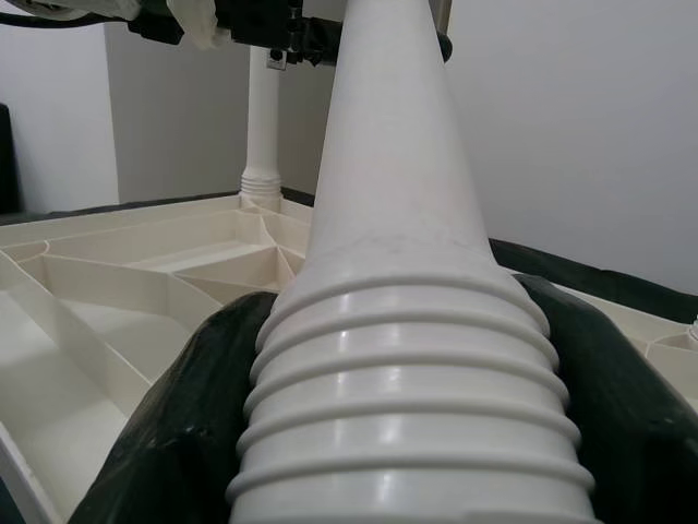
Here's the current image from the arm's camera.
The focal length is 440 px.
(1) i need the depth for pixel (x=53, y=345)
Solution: 29.9 cm
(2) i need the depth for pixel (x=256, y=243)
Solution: 48.8 cm
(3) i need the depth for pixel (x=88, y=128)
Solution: 76.9 cm
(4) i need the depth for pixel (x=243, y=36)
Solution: 19.7 cm
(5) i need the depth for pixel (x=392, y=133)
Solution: 8.3 cm
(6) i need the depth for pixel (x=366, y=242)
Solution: 6.6 cm
